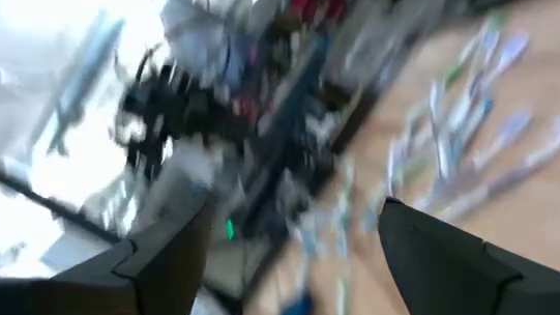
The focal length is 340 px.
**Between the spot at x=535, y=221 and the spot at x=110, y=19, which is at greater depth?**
My answer is the spot at x=110, y=19.

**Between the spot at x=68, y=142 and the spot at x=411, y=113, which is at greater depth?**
My answer is the spot at x=68, y=142.

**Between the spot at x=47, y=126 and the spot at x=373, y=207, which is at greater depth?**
My answer is the spot at x=47, y=126.

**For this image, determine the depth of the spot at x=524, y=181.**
That's 29.8 cm.

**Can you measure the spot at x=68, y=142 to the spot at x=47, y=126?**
The distance is about 25.2 cm.

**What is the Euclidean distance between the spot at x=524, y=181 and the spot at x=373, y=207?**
Roughly 22.4 cm in a straight line.

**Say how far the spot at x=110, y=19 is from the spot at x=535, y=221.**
I get 381.9 cm.

